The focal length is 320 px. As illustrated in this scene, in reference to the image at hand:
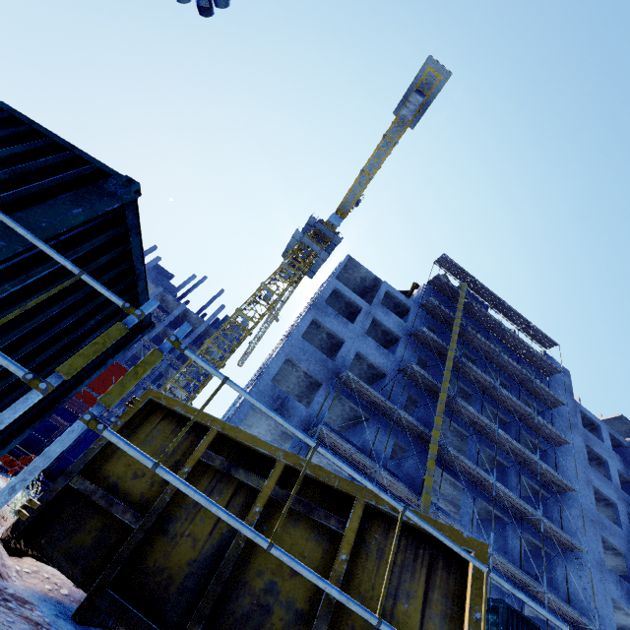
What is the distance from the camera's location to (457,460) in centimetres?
2059

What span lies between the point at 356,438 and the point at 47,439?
55.2ft

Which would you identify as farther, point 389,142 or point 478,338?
point 389,142

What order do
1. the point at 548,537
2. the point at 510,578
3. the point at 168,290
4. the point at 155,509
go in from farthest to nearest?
the point at 168,290 > the point at 548,537 > the point at 510,578 > the point at 155,509

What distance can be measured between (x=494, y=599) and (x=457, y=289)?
23.2 m

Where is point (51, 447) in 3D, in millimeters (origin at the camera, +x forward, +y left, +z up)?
(1243, 1039, -523)

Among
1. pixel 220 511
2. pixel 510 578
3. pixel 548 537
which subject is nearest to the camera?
pixel 220 511

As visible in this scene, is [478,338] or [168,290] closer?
[478,338]

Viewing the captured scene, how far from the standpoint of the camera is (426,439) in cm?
2066

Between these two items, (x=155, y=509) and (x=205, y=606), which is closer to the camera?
(x=205, y=606)

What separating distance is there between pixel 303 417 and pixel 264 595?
54.8 feet

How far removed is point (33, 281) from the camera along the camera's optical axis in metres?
2.68

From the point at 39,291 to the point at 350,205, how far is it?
51.3m

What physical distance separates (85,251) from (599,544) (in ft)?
120

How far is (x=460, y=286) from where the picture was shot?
3008 cm

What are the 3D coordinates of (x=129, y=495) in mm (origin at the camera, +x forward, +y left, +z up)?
(2873, 1692, -1648)

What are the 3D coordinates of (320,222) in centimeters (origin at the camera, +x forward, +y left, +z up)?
(4522, -78, 1321)

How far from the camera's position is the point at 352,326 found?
952 inches

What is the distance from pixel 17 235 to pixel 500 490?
25415 millimetres

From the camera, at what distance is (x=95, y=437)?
36.8 ft

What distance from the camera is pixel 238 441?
3.21 meters

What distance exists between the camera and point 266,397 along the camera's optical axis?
18188 mm

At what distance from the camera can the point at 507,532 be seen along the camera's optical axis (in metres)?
21.2
